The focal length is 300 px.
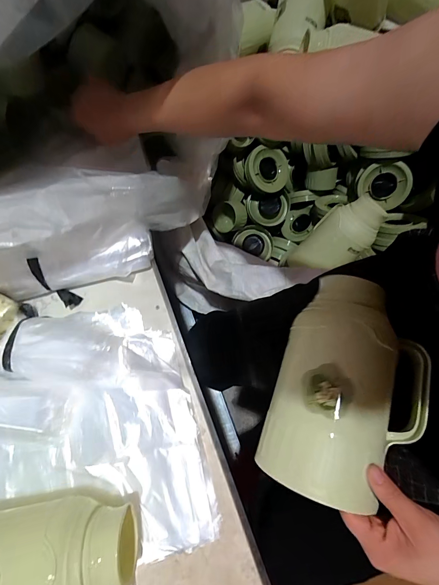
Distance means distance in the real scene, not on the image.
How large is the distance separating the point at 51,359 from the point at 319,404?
1.231ft

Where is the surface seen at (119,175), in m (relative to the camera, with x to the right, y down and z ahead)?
(-0.157, -0.183, 0.464)

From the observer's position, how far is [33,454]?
0.448 m

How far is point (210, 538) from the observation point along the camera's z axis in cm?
42.4

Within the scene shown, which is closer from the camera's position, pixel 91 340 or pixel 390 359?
pixel 390 359

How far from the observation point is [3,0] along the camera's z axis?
0.258 meters

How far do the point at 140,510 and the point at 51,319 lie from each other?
1.039 ft

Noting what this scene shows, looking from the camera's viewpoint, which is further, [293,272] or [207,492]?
[293,272]

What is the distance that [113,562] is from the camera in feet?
1.146

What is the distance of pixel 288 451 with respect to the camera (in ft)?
1.006

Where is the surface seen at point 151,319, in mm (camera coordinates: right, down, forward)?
(-116, 46, 500)

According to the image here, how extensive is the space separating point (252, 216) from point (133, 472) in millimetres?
769

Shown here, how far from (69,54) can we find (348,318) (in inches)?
25.87

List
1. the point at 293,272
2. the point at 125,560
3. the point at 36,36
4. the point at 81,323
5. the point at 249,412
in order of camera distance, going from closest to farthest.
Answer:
the point at 36,36 → the point at 125,560 → the point at 81,323 → the point at 293,272 → the point at 249,412

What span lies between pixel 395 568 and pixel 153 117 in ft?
1.915

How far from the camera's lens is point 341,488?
29.0 centimetres

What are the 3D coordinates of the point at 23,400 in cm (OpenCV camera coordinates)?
(-28.8, 15.8, 43.4)

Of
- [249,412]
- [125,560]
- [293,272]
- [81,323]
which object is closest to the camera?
[125,560]

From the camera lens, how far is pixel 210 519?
1.406ft

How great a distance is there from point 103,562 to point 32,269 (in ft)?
1.353

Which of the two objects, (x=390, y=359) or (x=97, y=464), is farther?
(x=97, y=464)

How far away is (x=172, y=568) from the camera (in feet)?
1.388

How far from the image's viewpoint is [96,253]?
0.481 metres
